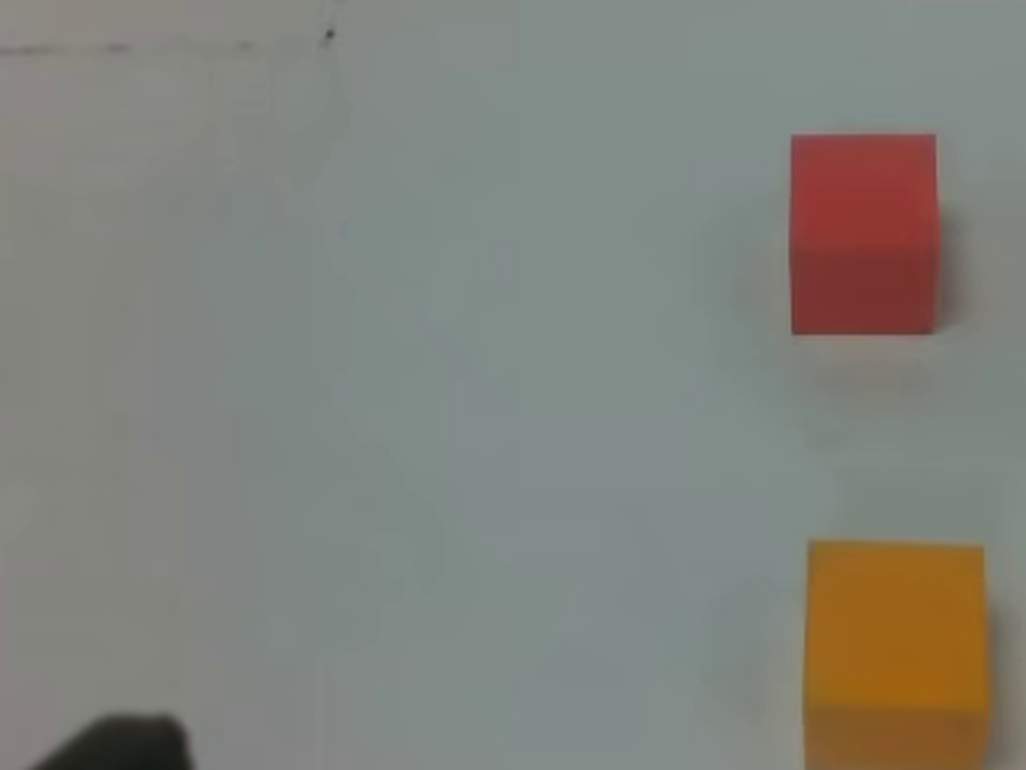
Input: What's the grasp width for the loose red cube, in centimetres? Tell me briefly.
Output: The width of the loose red cube is 3.9 cm.
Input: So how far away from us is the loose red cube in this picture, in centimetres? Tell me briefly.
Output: Seen from the camera, the loose red cube lies at a depth of 41.7 cm.
